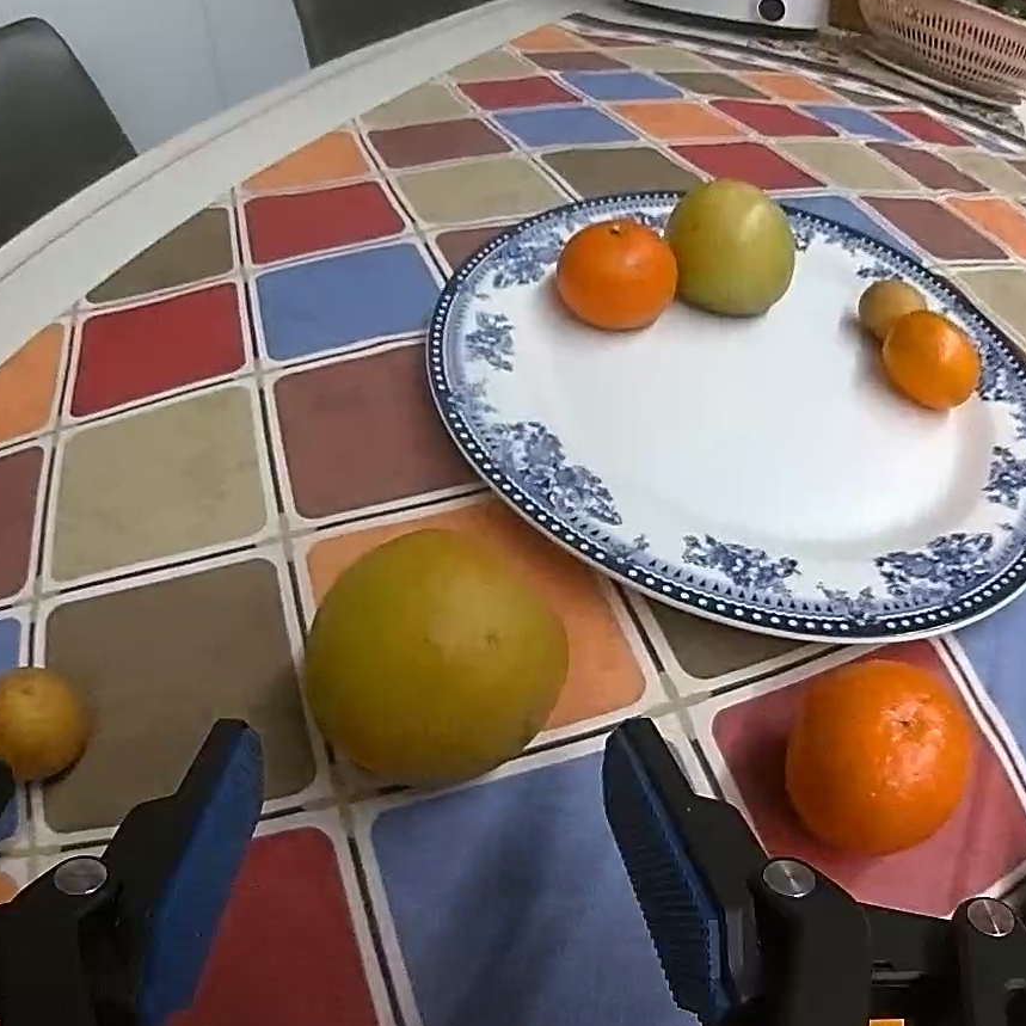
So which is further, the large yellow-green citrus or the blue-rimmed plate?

The blue-rimmed plate is the more distant one.

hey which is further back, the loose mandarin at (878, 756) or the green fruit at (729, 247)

The green fruit, it's more distant.

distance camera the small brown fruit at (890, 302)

Approximately 8.5 inches.

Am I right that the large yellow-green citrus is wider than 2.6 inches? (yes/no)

no

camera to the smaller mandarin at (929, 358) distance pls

Maybe 7.6 inches.

